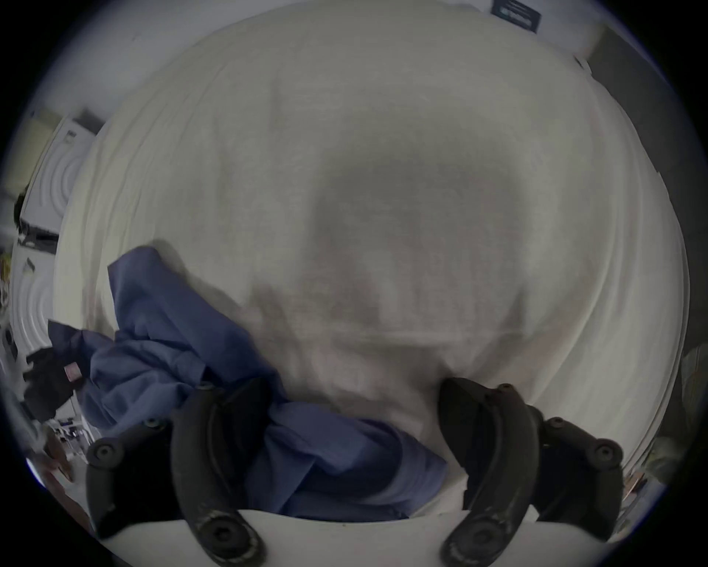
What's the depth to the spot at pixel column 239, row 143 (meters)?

0.104 meters

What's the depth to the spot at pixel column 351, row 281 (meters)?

0.092 meters

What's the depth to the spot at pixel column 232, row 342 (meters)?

0.076 meters

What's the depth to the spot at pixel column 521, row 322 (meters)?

0.083 meters

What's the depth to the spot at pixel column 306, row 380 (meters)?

0.091 meters

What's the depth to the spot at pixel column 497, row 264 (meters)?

0.086 meters

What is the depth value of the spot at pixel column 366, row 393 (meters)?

0.089 meters

